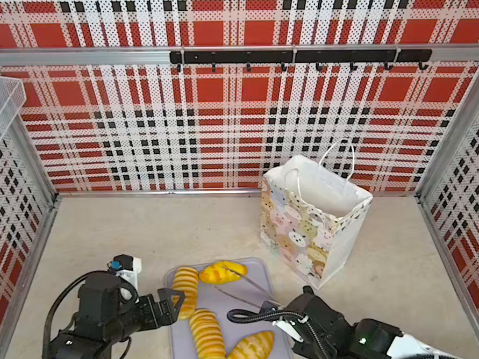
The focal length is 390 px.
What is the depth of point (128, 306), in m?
0.712
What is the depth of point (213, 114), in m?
1.073
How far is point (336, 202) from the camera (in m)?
0.945
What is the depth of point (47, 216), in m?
1.243
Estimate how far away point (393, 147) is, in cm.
115.4
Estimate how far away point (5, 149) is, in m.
1.038
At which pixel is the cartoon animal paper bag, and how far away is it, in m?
(311, 210), 0.848 m
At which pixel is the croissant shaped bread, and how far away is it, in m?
(251, 352), 0.864 m
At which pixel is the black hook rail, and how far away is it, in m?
(247, 58), 0.900 m
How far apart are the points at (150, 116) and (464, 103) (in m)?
0.823
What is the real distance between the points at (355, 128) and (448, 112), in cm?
23.6
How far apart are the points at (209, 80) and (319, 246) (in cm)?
49.1
